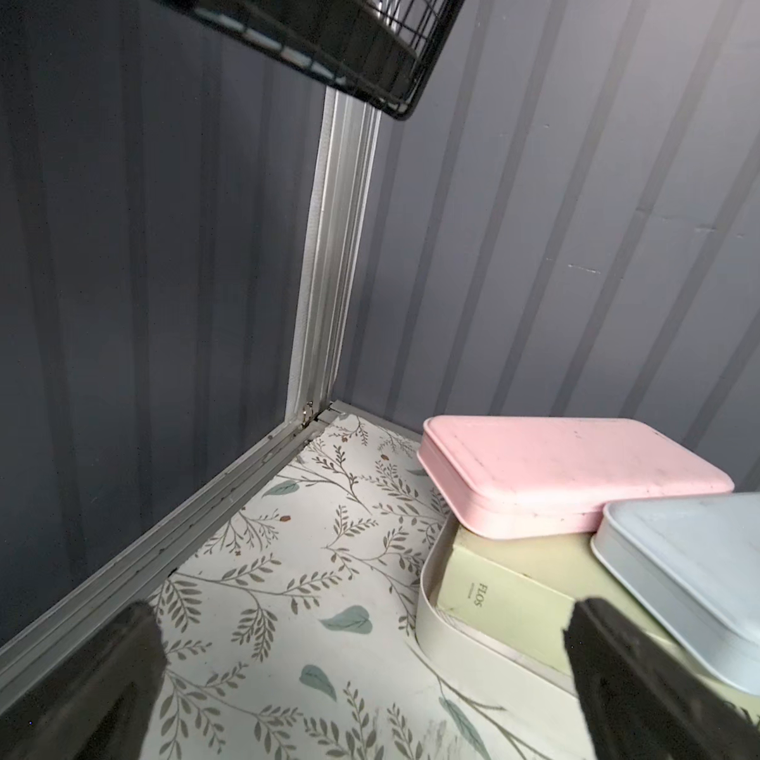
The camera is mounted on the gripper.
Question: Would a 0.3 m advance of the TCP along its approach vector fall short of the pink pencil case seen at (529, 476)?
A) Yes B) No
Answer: B)

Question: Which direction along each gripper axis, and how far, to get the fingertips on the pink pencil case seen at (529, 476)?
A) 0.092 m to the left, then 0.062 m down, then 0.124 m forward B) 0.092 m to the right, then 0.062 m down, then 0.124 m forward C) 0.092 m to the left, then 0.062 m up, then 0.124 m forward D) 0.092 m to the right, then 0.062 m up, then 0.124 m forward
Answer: B)

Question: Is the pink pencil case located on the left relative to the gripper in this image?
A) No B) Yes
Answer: A)

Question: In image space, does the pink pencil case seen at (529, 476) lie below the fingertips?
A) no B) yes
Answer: A)

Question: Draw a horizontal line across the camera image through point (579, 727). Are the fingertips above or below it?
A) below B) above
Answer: B)

